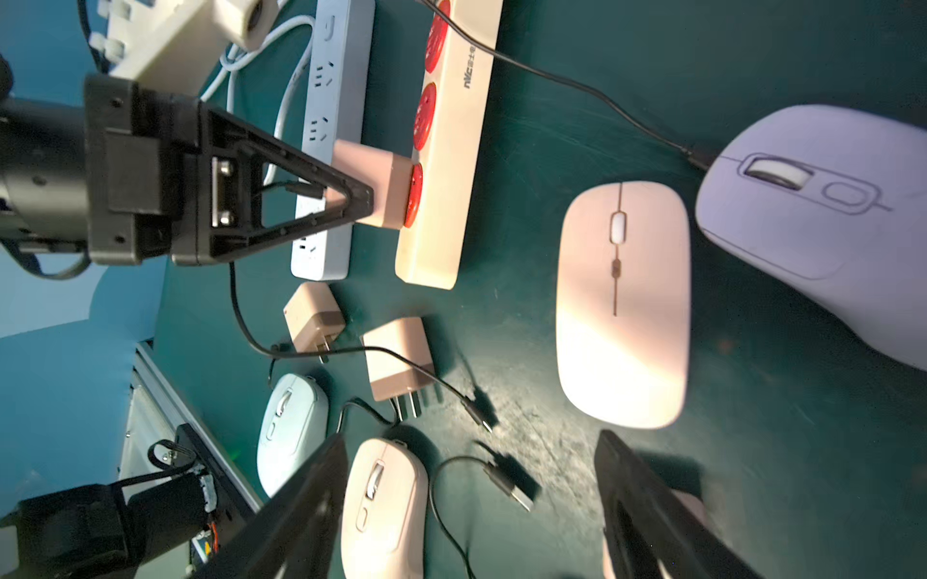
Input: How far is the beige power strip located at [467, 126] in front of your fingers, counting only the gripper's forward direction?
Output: 0.139 metres.
